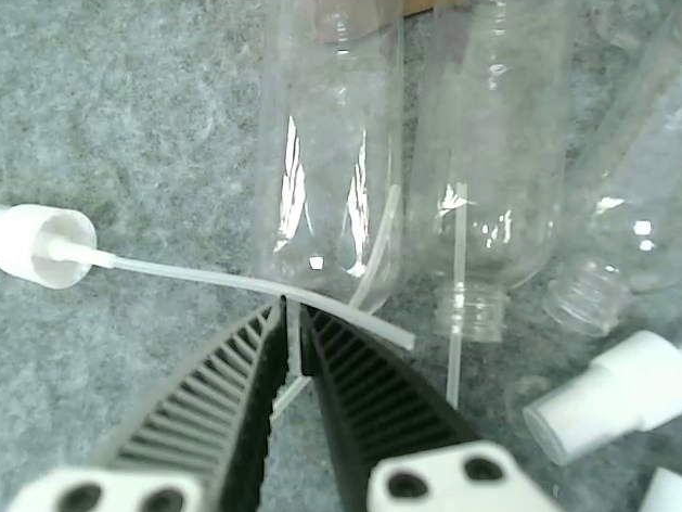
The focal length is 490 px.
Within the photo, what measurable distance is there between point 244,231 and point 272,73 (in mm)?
60

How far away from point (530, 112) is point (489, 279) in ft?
0.193

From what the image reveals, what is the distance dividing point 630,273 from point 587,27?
0.090 meters

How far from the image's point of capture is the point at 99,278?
0.625ft

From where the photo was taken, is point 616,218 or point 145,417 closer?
point 145,417

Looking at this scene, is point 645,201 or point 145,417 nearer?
point 145,417

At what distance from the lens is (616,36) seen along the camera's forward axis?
0.177m

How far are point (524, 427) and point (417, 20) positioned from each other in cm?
14.7

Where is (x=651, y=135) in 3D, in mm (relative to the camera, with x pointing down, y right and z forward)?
(-41, 105, 166)

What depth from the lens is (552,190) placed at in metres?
0.160

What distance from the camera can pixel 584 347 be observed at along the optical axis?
0.498 ft

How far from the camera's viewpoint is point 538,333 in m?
0.154

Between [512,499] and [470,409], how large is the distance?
8.6 centimetres

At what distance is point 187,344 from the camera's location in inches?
7.24

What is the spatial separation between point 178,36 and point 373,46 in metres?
0.081

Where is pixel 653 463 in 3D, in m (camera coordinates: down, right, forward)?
(0.061, 0.092, 0.143)

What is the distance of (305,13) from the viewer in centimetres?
18.1

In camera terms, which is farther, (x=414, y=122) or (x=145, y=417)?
(x=414, y=122)

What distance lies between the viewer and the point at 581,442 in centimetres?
13.5

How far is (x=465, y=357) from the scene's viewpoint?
15.7cm

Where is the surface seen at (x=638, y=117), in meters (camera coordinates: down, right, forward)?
(-0.047, 0.101, 0.167)
